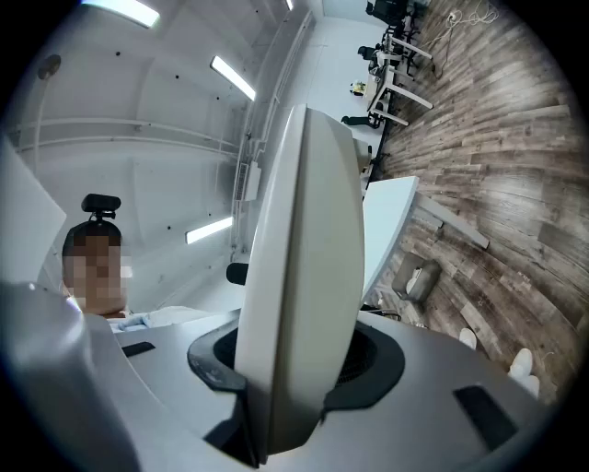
**Question:** State how much farther from the camera point (277, 123) is than point (198, 300). Measure in m. Round it. Answer in JSON.
**Answer:** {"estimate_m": 0.8}

**Question:** State how much farther from the camera point (262, 147) is than point (418, 287). Measure in m. Round it. Answer in JSON.
**Answer:** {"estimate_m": 2.4}

**Question:** State how much farther from the camera point (369, 135) is than point (372, 302). Measure in m. Round it. Answer in JSON.
**Answer:** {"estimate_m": 1.2}

**Question:** What depth would a depth sensor at the camera report for point (410, 249), in m? Round it. Answer in JSON.
**Answer:** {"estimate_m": 1.3}

